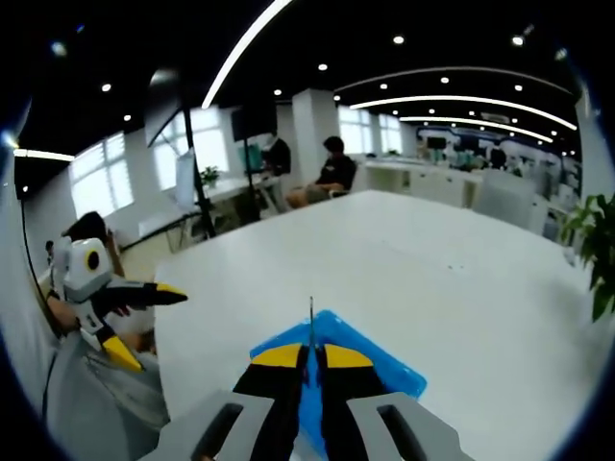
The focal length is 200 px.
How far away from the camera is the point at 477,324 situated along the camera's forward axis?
241 mm

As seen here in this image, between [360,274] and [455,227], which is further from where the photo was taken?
[455,227]

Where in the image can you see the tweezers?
(311, 315)

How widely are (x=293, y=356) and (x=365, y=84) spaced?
4875mm

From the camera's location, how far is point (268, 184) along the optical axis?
7.067ft

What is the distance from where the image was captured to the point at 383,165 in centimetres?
296.3

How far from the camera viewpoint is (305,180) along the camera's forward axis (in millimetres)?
4035

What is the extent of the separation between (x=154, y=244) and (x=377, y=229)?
11.898 ft

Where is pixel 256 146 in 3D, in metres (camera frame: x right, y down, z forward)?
(-0.483, -0.886, 1.622)

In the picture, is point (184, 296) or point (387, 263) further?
point (387, 263)

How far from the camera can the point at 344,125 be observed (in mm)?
4498

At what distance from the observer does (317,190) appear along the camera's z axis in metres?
2.069

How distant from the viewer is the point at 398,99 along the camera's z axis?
11.655 feet

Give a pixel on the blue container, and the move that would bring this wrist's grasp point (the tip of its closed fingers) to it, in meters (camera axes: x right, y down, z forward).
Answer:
(394, 373), offset (0.089, 0.079, 0.052)

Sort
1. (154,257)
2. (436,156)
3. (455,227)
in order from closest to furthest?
(455,227) → (154,257) → (436,156)

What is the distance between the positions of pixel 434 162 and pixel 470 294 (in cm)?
533.6

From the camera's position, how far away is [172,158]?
9.491ft

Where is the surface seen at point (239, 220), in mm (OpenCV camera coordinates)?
(-966, -342, 2662)

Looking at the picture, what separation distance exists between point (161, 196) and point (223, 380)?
3974 mm
